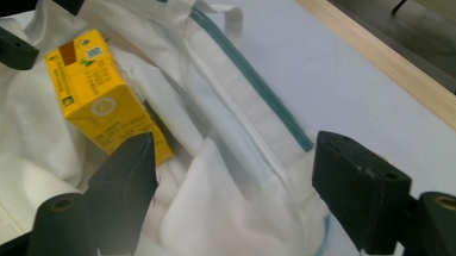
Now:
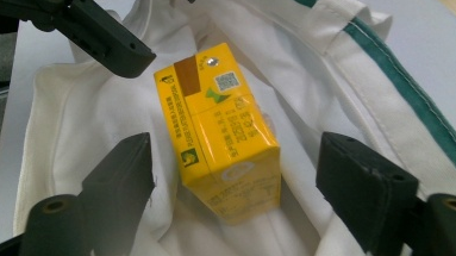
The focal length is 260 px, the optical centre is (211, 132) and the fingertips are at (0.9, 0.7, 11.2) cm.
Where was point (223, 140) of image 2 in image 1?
[89, 86]
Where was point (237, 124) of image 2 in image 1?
[98, 75]
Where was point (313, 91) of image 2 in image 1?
[182, 63]
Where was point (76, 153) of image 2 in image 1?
out of view
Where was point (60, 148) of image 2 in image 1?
out of view
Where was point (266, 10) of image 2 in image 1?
[140, 9]
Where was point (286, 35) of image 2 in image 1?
[159, 26]
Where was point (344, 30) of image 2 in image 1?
[190, 16]
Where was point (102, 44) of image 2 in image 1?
out of view
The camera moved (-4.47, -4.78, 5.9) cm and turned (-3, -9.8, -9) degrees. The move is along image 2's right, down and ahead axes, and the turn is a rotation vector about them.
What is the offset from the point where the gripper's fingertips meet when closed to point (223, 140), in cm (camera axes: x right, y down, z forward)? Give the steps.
In image 1: (89, 86)
Lens distortion: small
Without the rotation = (89, 86) rotated by (3, 9.8, 9) degrees = (148, 61)
Disparity in y = 61 - 140 = -79 px
Pixels from centre = 61 - 132 = -71 px
Depth = (focal length * move down - pixels from centre * move ahead) / disparity = (260 * (-4.78) - (-71) * 5.9) / (-79) = (-1242.8 - (-418.9)) / (-79) = -823.9 / (-79) = 10.4 cm
Right of the camera = (x - centre x) * depth / focal length = (223 - 211) * 10.4 / 260 = 0.5 cm
Down from the camera = (y - centre y) * depth / focal length = (140 - 132) * 10.4 / 260 = 0.3 cm
Offset = (right, down, depth) - fingertips = (0.5, 0.3, 10.4) - (0.9, 0.7, 11.2) = (-0.4, -0.4, -0.8) cm
Between the fingers? yes
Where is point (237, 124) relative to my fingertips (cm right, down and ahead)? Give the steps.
In image 1: (98, 75)
Lens distortion: small
Without the rotation = (98, 75) rotated by (3, 9.8, 9) degrees = (157, 51)
Disparity in x = 157 - 237 = -80 px
Pixels from centre = 157 - 211 = -54 px
Depth = (focal length * move right - pixels from centre * move ahead) / disparity = (260 * (-4.47) - (-54) * 5.9) / (-80) = (-1162.2 - (-318.6)) / (-80) = -843.6 / (-80) = 10.5 cm
Right of the camera = (x - centre x) * depth / focal length = (237 - 211) * 10.5 / 260 = 1.1 cm
Down from the camera = (y - centre y) * depth / focal length = (124 - 132) * 10.5 / 260 = -0.3 cm
Offset = (right, down, depth) - fingertips = (1.1, -0.3, 10.5) - (0.9, 0.7, 11.2) = (0.2, -1.0, -0.7) cm
Between the fingers? maybe
